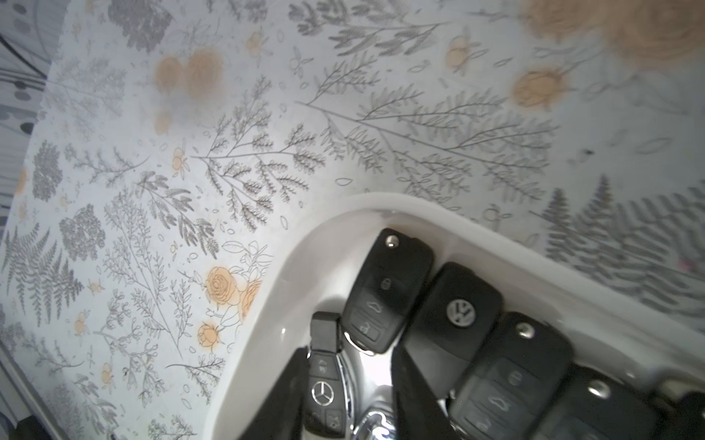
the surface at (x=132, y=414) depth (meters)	0.221
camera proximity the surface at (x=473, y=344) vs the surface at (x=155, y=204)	surface at (x=473, y=344)
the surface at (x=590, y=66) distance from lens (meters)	0.122
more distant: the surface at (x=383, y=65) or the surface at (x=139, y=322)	surface at (x=139, y=322)
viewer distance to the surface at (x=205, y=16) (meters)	0.204
